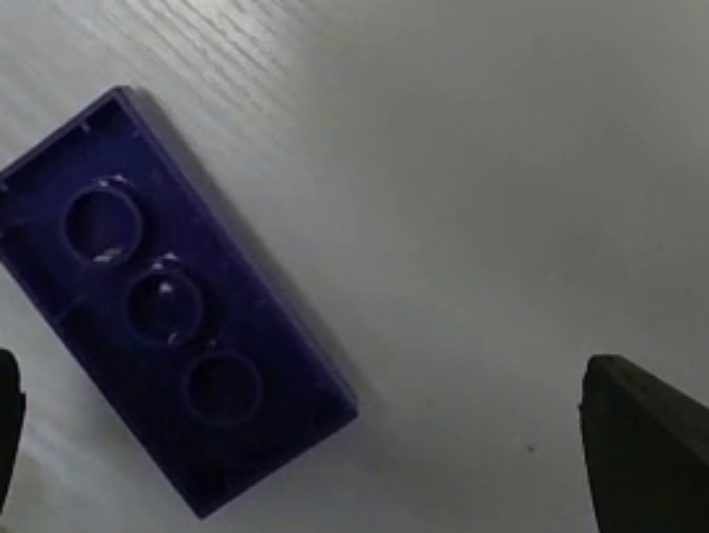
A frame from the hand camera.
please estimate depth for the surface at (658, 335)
About 17.1 cm.

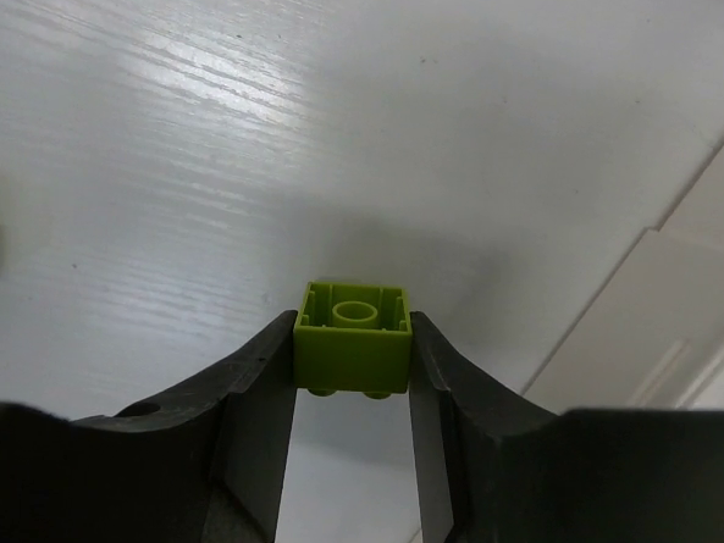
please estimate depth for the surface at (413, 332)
About 12.4 cm.

